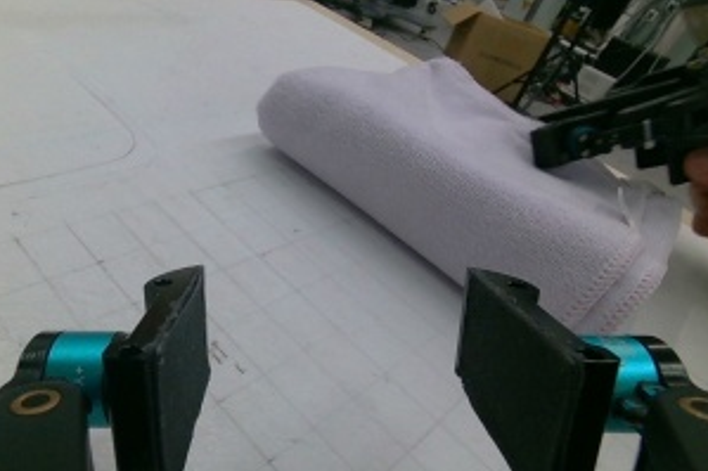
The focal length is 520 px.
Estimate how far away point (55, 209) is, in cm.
20.3
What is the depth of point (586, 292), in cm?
19.8
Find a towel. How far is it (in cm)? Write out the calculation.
Location: (410, 140)
Endpoints: (298, 71), (650, 295)
Size in the image = sqrt((650 - 298)^2 + (295 - 71)^2) = 417 px
Physical size: about 18.4 cm
Depth = focal length * physical size / size in the image = 520 * 18.4 / 417 = 22.9 cm
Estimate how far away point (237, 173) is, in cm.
25.9
